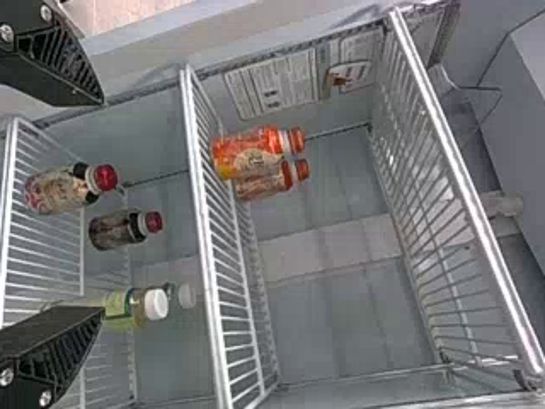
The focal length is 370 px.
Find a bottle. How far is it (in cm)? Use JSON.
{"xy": [63, 190], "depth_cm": 52.7}
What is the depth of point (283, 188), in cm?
63.5
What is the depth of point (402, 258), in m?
0.69
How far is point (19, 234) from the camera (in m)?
0.54
